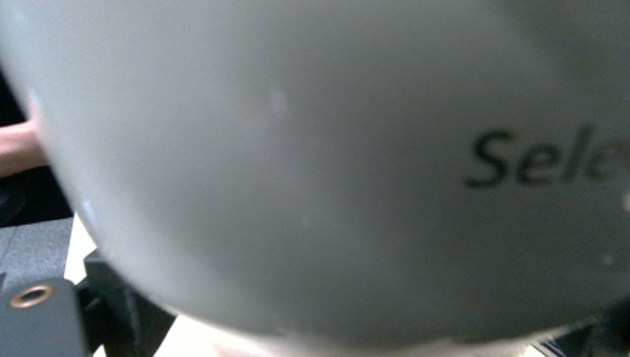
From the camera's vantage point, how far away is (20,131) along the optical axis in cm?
34.3

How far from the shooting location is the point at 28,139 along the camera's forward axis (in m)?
0.34
